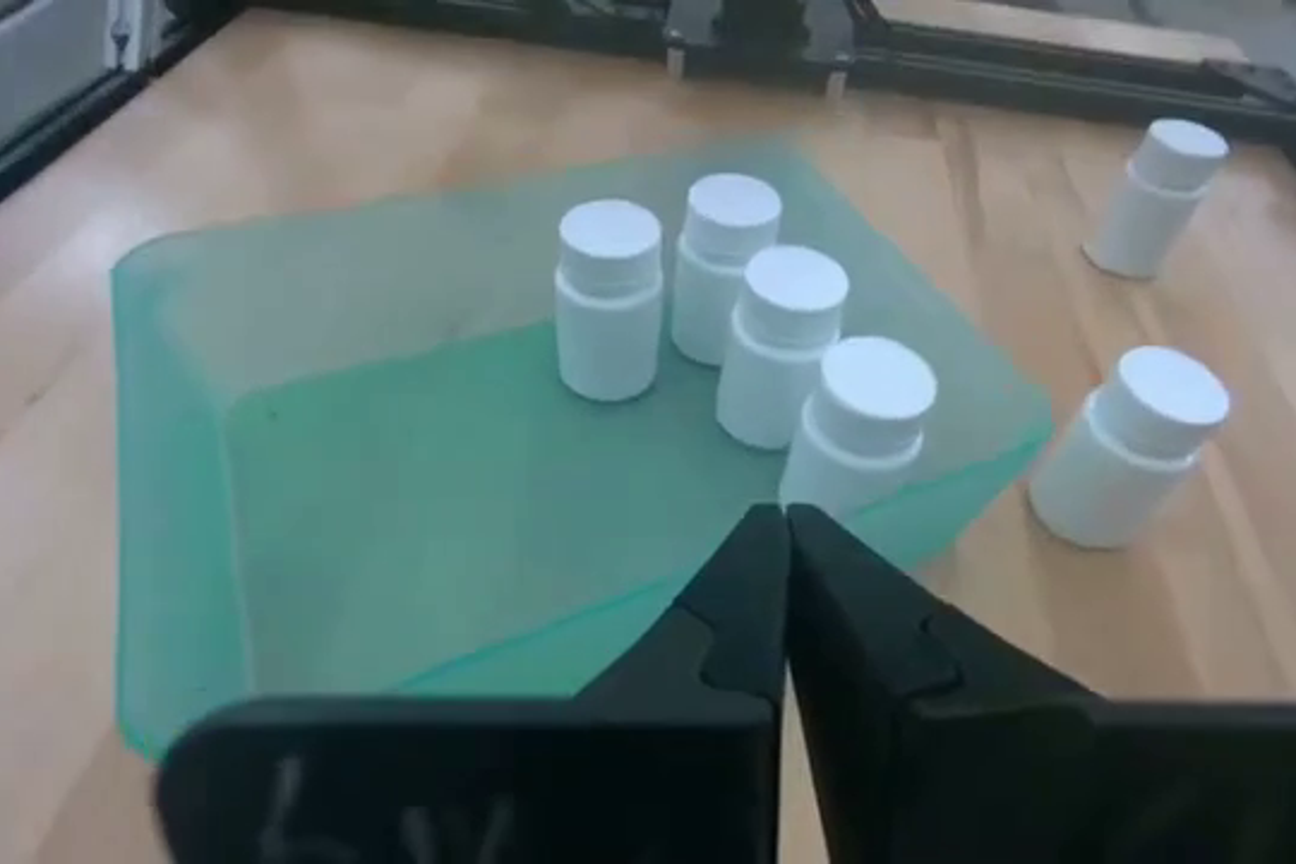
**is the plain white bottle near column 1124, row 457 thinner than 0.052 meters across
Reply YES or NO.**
YES

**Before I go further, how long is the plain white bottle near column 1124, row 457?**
approximately 0.076 meters

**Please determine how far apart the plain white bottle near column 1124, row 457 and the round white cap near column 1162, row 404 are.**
approximately 0.022 meters

